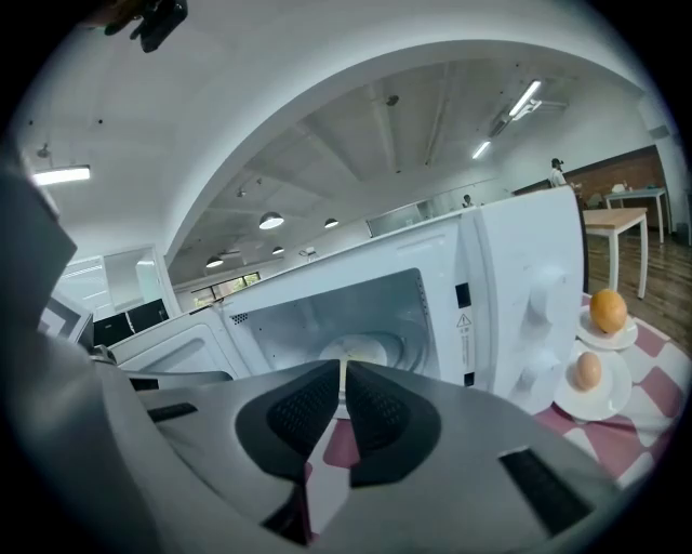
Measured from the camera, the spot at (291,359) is 13.1 in away.
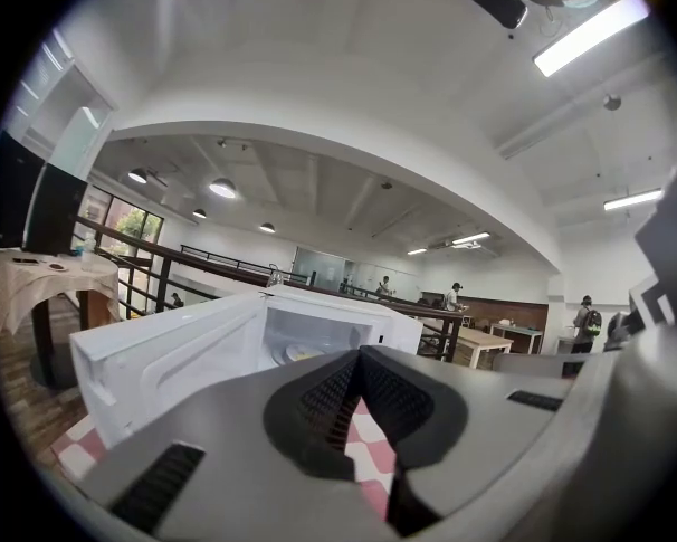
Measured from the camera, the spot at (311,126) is 44.5 in away.
